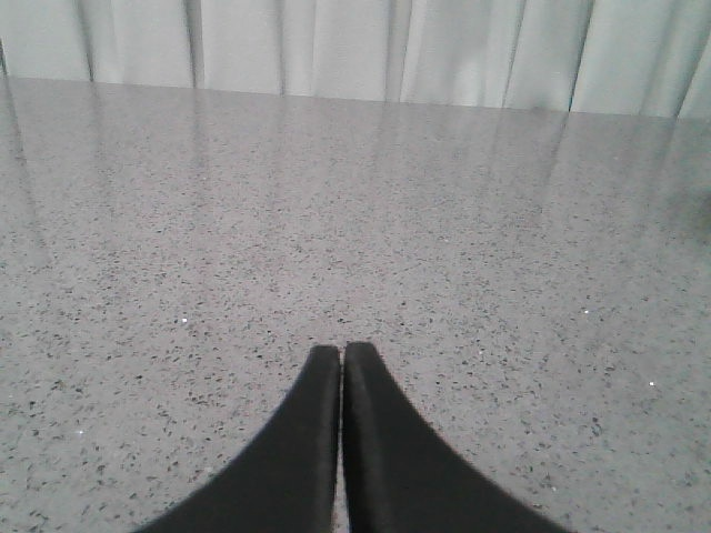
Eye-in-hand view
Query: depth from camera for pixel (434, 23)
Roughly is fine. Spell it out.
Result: seven hundred millimetres
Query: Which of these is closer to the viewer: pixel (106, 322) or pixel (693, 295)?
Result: pixel (106, 322)
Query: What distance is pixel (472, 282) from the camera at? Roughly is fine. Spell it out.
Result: three hundred thirty-eight millimetres
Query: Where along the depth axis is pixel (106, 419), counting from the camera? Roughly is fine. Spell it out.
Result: two hundred twenty-eight millimetres
